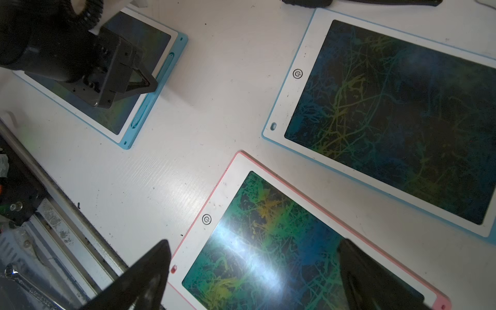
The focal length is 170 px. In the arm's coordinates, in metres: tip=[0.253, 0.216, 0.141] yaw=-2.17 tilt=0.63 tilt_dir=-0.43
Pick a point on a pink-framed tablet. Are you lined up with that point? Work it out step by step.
Pink-framed tablet: pixel (255, 256)
Going straight down, the gripper lands at: (262, 212)
Error right in the picture: about -0.009 m
Error up in the picture: about -0.049 m
Picture right, in the arm's axes = (cos(yaw), sin(yaw)) = (cos(-2.17), sin(-2.17)) = (-0.564, -0.826)
Picture up, in the arm's axes = (-sin(yaw), cos(yaw)) = (0.826, -0.564)
Move = error right * picture right + error up * picture up = -0.009 * (-0.564, -0.826) + (-0.049) * (0.826, -0.564) = (-0.035, 0.035) m
Target = tip + move = (0.253, 0.216) + (-0.035, 0.035) = (0.218, 0.251) m
Distance to move = sqrt((-0.035)^2 + 0.035^2) = 0.049 m
Lined up (within 0.02 m)? 0.049 >= 0.02, so no
